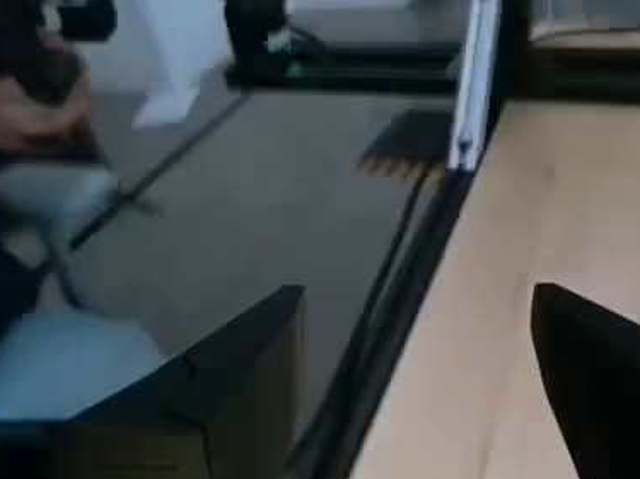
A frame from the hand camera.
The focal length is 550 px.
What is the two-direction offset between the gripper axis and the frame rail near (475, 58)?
The end effector points straight at the frame rail near (475, 58) after shifting 58 millimeters to the right and 22 millimeters up.
